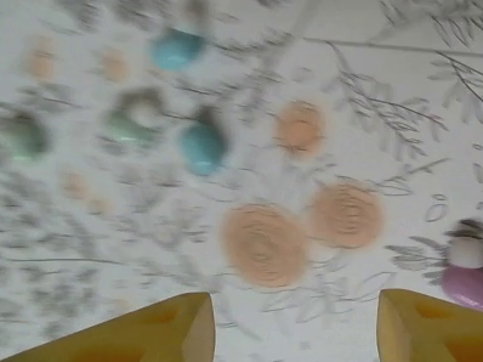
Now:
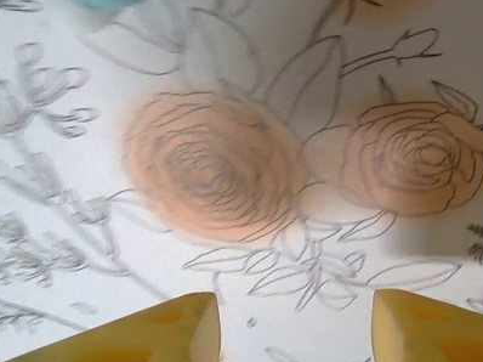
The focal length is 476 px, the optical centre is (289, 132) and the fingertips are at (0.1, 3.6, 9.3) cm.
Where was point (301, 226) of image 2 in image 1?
[310, 267]
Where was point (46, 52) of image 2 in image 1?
[186, 203]
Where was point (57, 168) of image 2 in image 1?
[195, 262]
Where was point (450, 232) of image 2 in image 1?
[379, 252]
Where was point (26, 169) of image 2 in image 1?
[181, 266]
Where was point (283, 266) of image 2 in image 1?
[310, 297]
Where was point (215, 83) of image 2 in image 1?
[253, 199]
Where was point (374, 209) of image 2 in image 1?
[339, 248]
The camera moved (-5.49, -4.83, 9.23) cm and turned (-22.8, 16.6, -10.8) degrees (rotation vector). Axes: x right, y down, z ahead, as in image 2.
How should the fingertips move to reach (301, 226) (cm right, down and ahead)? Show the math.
Match in image 1: (310, 267)
Lens distortion: small
Without the rotation = (310, 267) rotated by (22.8, -16.6, 10.8) degrees = (162, 63)
Disparity in y = 63 − 226 = -163 px
Pixels from centre = 63 − 132 = -69 px
Depth = (focal length × move down − pixels from centre × move ahead) / disparity = (476 × (-4.83) − (-69) × 9.23) / (-163) = (-2299.08 − (-636.87)) / (-163) = -1662.21 / (-163) = 10.2 cm
Right of the camera = (x − centre x) × depth / focal length = (301 − 289) × 10.2 / 476 = 0.3 cm
Down from the camera = (y − centre y) × depth / focal length = (226 − 132) × 10.2 / 476 = 2.0 cm
Offset = (right, down, depth) − fingertips = (0.3, 2.0, 10.2) − (0.1, 3.6, 9.3) = (0.2, -1.6, 0.9) cm
Between the fingers? maybe
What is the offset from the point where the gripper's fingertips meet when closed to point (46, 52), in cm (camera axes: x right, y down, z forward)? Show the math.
Match in image 1: (186, 203)
Lens distortion: small
Without the rotation = (186, 203) rotated by (22.8, -16.6, 10.8) degrees = (26, -32)
Disparity in y = -32 − 52 = -84 px
Pixels from centre = -32 − 132 = -164 px
Depth = (focal length × move down − pixels from centre × move ahead) / disparity = (476 × (-4.83) − (-164) × 9.23) / (-84) = (-2299.08 − (-1513.72)) / (-84) = -785.36 / (-84) = 9.3 cm
Right of the camera = (x − centre x) × depth / focal length = (46 − 289) × 9.3 / 476 = -4.7 cm
Down from the camera = (y − centre y) × depth / focal length = (52 − 132) × 9.3 / 476 = -1.6 cm
Offset = (right, down, depth) − fingertips = (-4.7, -1.6, 9.3) − (0.1, 3.6, 9.3) = (-4.8, -5.2, 0.0) cm
Between the fingers? no
